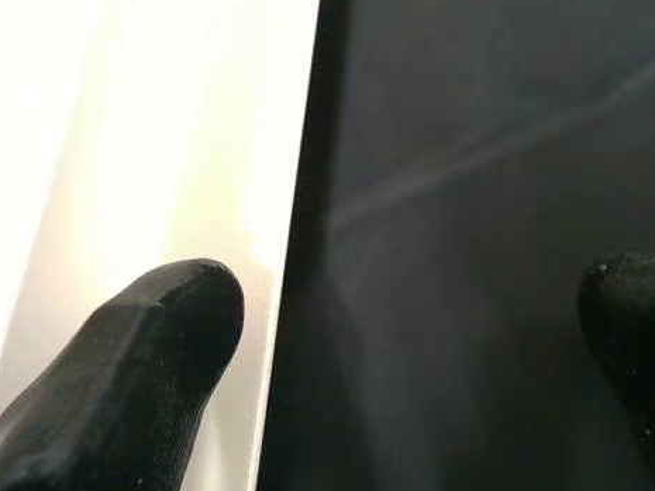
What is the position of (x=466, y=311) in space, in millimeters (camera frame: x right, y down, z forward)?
(29, 14, 119)

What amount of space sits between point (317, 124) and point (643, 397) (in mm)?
109

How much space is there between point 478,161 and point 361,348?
52mm

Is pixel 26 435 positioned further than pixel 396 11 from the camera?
No

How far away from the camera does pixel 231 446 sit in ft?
0.397

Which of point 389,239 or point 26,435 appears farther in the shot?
point 389,239

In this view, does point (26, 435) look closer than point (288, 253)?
Yes

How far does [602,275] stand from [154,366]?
0.068 m

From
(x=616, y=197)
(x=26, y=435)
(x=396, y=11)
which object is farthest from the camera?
(x=396, y=11)

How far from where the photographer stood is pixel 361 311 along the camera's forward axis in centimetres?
13.1

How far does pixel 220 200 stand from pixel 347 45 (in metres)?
0.061

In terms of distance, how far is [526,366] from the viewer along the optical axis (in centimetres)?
10.7

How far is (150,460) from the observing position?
0.067 meters

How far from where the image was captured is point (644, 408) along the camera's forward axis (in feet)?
0.255

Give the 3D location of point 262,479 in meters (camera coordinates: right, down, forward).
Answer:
(-0.013, 0.049, 0.120)

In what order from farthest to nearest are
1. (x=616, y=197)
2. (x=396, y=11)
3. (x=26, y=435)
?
1. (x=396, y=11)
2. (x=616, y=197)
3. (x=26, y=435)

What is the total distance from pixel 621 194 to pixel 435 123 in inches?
1.94

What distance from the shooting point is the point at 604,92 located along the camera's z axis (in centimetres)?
12.5

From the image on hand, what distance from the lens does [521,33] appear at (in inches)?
5.59

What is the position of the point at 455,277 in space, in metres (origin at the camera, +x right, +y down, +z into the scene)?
(0.028, 0.007, 0.124)

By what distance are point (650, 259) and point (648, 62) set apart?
61 millimetres

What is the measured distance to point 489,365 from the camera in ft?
0.366

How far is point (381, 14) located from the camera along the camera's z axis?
0.168 m
